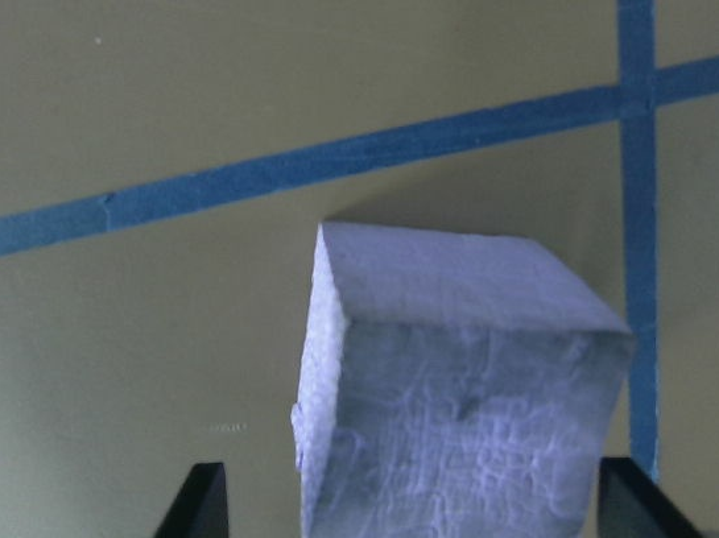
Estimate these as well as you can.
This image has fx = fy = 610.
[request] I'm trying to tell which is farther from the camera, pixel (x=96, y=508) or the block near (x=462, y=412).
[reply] pixel (x=96, y=508)
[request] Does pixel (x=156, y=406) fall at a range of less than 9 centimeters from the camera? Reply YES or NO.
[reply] NO
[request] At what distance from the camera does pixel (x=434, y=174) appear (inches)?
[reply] 6 inches
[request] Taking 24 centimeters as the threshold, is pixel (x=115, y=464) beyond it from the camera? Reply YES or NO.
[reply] NO
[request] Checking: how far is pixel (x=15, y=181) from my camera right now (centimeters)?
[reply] 15 centimeters
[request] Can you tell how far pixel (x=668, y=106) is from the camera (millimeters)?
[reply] 164 millimeters
